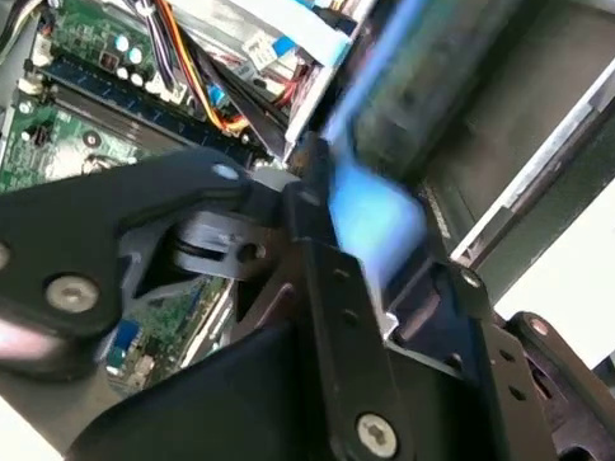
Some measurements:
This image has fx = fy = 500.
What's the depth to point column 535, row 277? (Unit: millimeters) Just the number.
408
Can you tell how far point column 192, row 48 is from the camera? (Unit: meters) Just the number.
0.261
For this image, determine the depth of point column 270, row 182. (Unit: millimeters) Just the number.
121
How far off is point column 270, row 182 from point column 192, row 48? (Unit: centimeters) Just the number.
17.0
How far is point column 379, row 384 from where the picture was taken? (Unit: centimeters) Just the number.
7.1
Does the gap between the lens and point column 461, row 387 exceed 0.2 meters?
no
